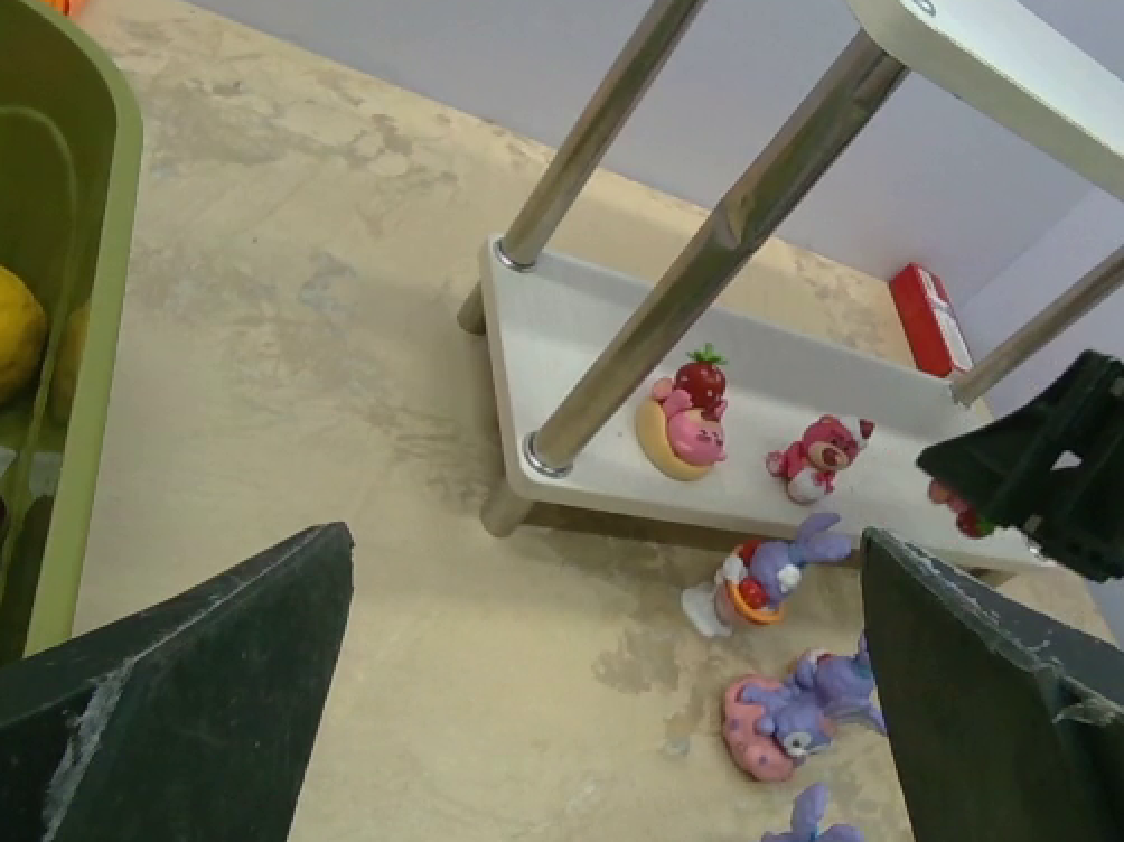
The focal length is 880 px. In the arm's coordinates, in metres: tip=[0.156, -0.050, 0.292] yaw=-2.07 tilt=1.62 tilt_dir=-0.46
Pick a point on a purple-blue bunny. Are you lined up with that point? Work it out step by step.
Purple-blue bunny: pixel (778, 563)
Spot straight below the gripper: below the picture
Gap right in the picture ≈ 0.233 m
Gap up in the picture ≈ 0.212 m
Picture right, in the arm's axes = (cos(yaw), sin(yaw)) = (cos(-2.07), sin(-2.07)) = (-0.479, -0.878)
Picture up, in the arm's axes = (-sin(yaw), cos(yaw)) = (0.878, -0.479)
Move = gap right * picture right + gap up * picture up = 0.233 * (-0.479, -0.878) + 0.212 * (0.878, -0.479) = (0.075, -0.306) m
Goal = tip + move = (0.156, -0.050) + (0.075, -0.306) = (0.231, -0.356) m
Distance to move = sqrt(0.075^2 + (-0.306)^2) = 0.315 m
Lined up (within 0.02 m)? 0.315 >= 0.02, so no
